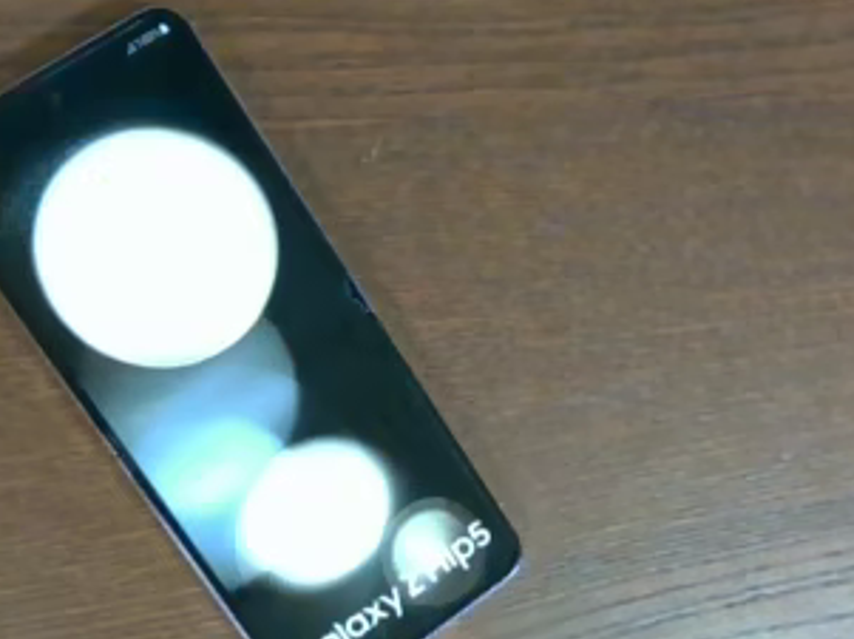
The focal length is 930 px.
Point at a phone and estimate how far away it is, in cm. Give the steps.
Pixel: (109, 180)
Endpoints: (106, 437), (350, 277)
Apparent size = sqrt((350 - 106)**2 + (437 - 277)**2) = 292 px
Real size ~ 7.0 cm
Depth = focal length * real size / apparent size = 930 * 7.0 / 292 = 22.3 cm
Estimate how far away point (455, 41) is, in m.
0.239
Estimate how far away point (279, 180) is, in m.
0.222
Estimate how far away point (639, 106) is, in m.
0.251
